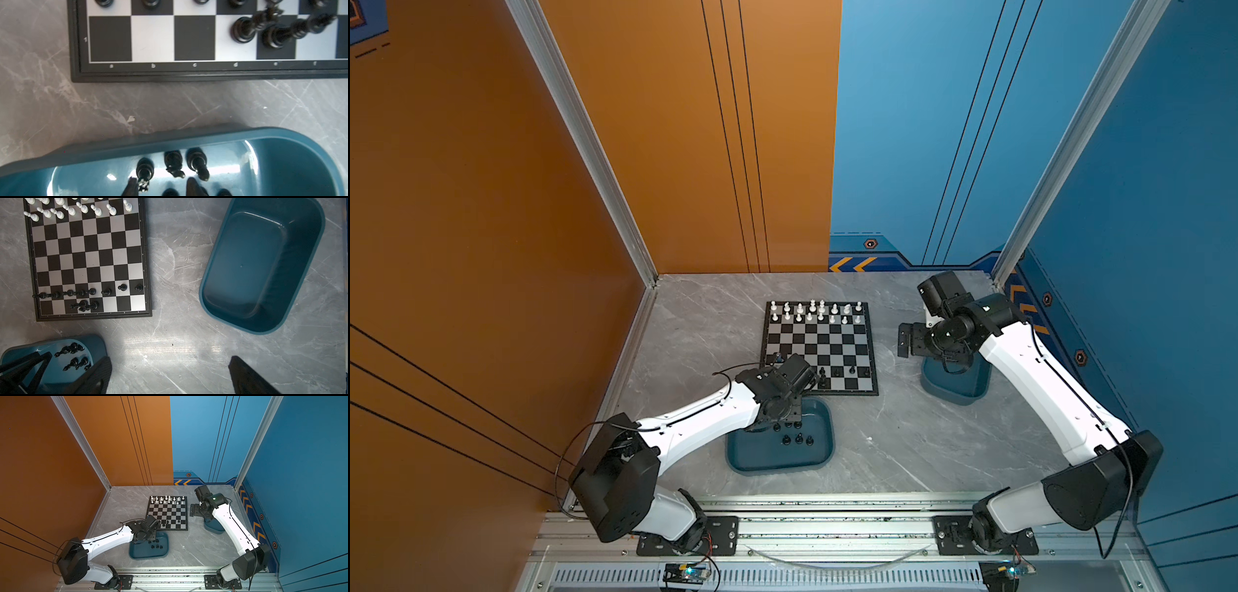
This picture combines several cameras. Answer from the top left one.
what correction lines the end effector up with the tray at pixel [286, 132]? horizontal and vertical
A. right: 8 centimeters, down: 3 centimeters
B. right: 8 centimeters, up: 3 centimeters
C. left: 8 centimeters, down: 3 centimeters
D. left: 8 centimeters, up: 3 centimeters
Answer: B
